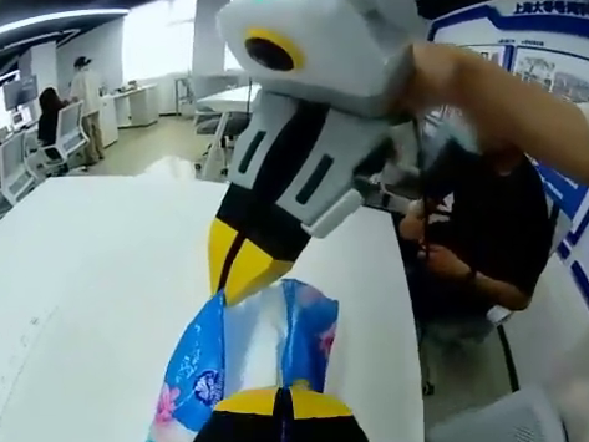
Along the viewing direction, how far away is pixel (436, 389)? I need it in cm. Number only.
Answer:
90.8
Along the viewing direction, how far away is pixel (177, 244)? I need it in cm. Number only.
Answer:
43.5
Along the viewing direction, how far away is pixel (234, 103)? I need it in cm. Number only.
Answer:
176.3
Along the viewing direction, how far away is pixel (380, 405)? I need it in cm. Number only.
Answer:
24.3
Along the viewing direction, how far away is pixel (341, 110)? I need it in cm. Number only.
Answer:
11.5
